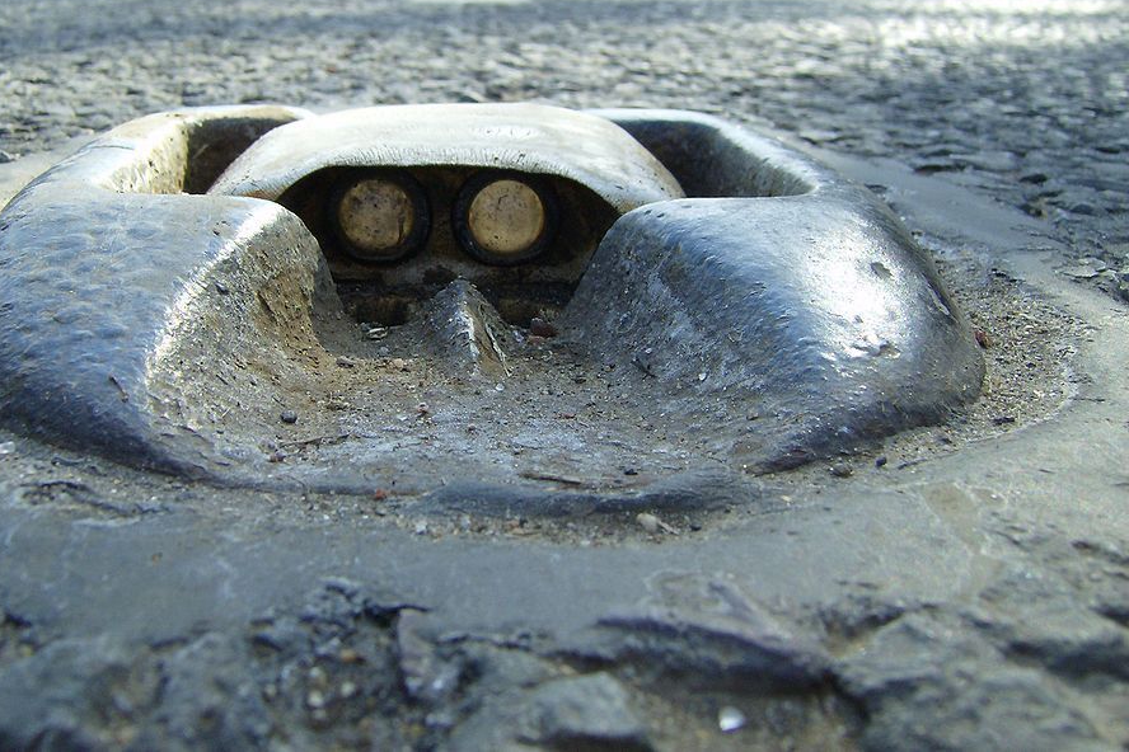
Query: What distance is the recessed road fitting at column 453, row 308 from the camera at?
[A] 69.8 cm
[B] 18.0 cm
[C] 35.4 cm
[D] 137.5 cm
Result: C
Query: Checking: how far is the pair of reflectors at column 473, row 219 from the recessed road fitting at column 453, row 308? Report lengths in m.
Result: 0.018 m
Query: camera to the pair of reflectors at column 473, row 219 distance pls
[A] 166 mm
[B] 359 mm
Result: B
